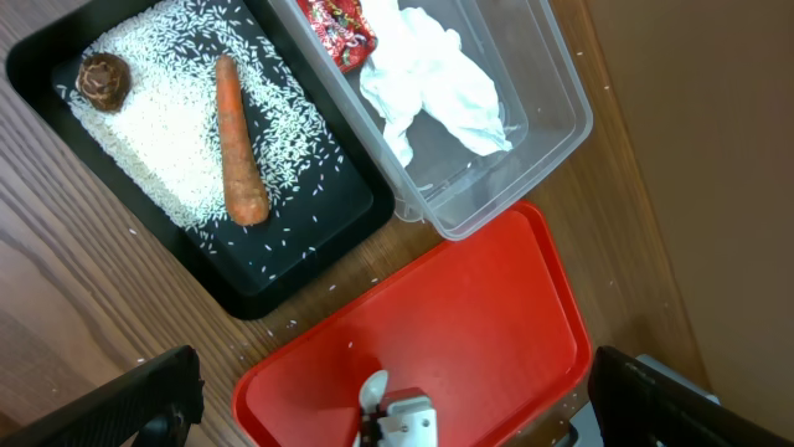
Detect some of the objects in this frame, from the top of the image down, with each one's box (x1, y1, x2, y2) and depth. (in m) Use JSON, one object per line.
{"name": "clear plastic container", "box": [269, 0, 593, 240], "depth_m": 0.406}
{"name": "black tray", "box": [6, 0, 395, 319], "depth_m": 0.393}
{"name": "white tissue", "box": [360, 0, 512, 166], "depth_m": 0.366}
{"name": "red snack wrapper", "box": [297, 0, 377, 72], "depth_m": 0.349}
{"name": "white rice", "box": [68, 0, 328, 228], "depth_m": 0.342}
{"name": "brown shiitake mushroom", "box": [76, 53, 132, 112], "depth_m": 0.301}
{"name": "orange carrot", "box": [216, 55, 269, 226], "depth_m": 0.342}
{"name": "red tray", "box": [232, 202, 592, 447], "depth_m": 0.505}

